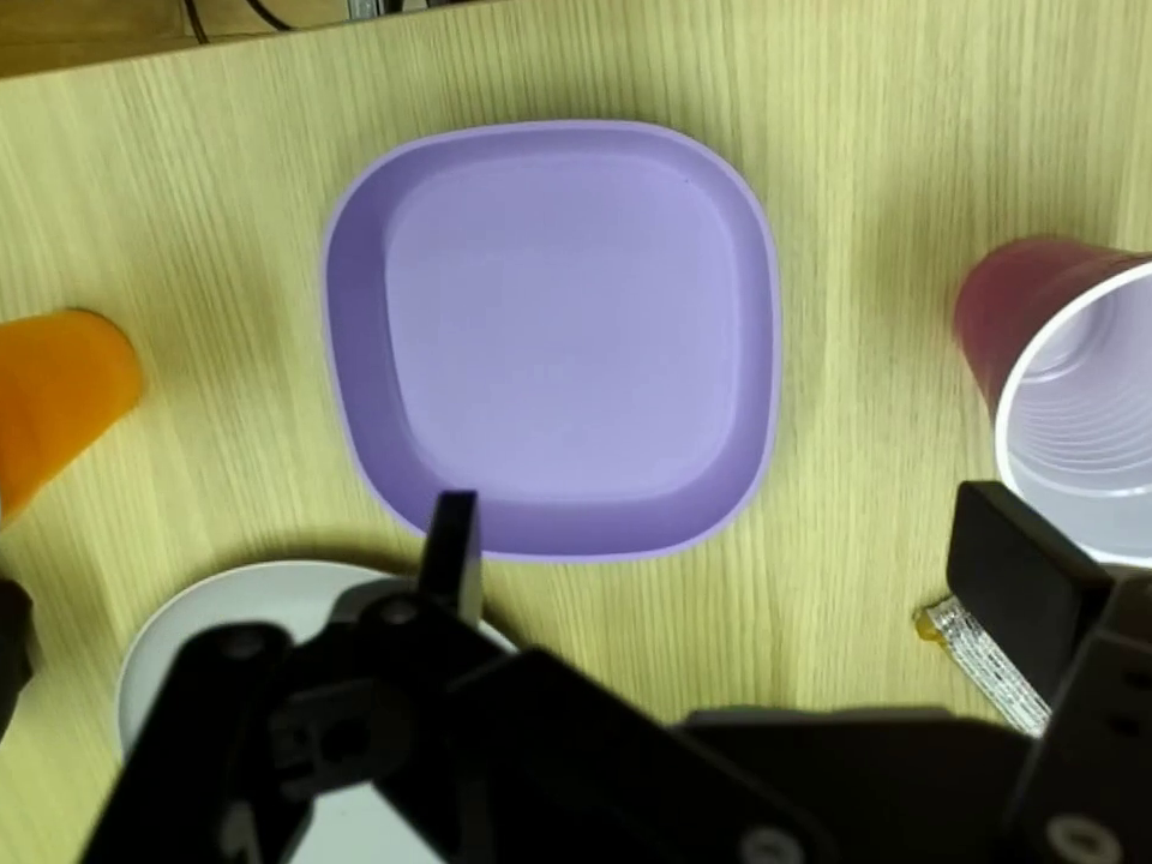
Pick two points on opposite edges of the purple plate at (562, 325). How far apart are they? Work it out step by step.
Physical size ~ 18.5 cm
Edges: (551, 121), (551, 560)
Apparent size = 560 - 121 = 439 px
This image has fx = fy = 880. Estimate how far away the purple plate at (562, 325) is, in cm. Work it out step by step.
Distance = focal length * physical size / apparent size = 880 * 18.5 / 439 = 37.1 cm
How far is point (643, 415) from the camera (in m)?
0.388
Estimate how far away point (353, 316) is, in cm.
37.3
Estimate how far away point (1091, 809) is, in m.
0.072
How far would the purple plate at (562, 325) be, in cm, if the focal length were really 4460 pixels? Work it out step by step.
Distance = focal length * physical size / apparent size = 4460 * 18.5 / 439 = 187.9 cm
